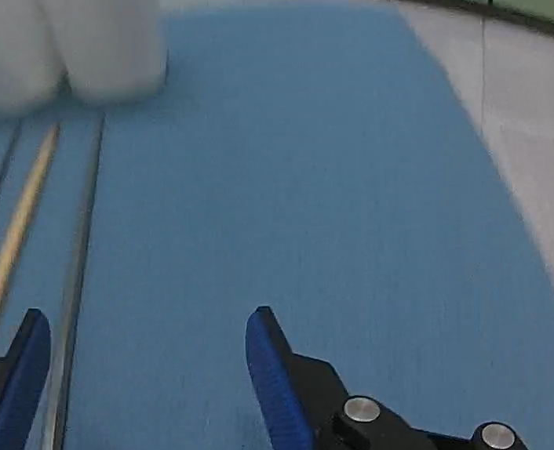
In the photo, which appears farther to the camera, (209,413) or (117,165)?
(117,165)

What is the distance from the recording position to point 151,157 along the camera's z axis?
0.250 meters

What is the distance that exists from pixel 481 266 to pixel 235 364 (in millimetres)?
114

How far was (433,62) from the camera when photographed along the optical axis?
0.321 metres

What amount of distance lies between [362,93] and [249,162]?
94mm

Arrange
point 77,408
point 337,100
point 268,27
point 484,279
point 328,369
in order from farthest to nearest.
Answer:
point 268,27 → point 337,100 → point 484,279 → point 77,408 → point 328,369

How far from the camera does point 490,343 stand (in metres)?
0.175

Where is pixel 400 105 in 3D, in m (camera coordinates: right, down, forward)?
(0.077, -0.070, 0.281)

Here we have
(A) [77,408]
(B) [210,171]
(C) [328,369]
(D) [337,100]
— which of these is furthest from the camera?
(D) [337,100]

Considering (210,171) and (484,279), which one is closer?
(484,279)

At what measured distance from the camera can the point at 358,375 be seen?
0.551 feet

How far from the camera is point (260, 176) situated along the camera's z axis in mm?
239

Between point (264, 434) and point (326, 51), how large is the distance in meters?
0.261

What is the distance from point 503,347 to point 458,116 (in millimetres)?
152

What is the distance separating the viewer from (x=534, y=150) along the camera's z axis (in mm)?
1049

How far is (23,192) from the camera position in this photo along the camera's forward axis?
22.7 cm

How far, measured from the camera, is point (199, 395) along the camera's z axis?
16.2 centimetres

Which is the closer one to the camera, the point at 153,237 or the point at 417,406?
the point at 417,406

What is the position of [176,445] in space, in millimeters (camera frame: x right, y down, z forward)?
(-30, 75, 149)

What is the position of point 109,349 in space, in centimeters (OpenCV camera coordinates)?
(-6.2, 4.9, 17.3)

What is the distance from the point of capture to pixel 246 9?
38.1 cm

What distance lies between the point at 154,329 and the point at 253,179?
0.302 feet

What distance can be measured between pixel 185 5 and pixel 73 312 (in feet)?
5.521
